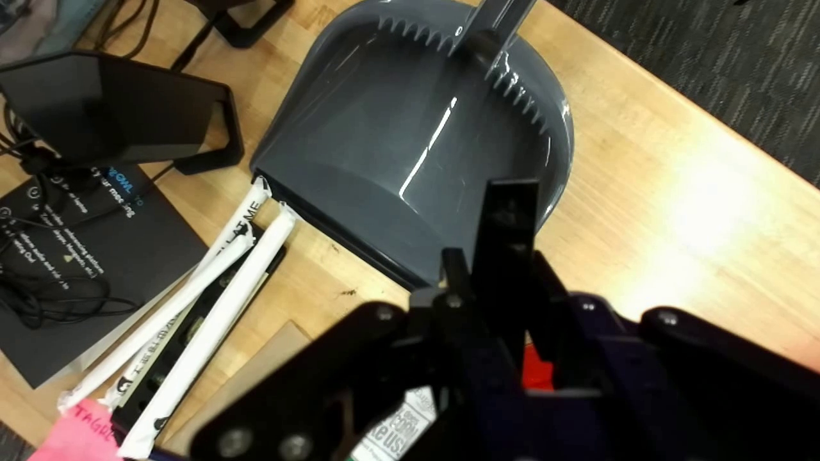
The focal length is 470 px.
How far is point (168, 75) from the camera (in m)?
0.311
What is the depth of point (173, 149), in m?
0.326
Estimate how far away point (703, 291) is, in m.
0.381
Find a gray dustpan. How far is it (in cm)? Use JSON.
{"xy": [423, 113], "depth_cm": 38.6}
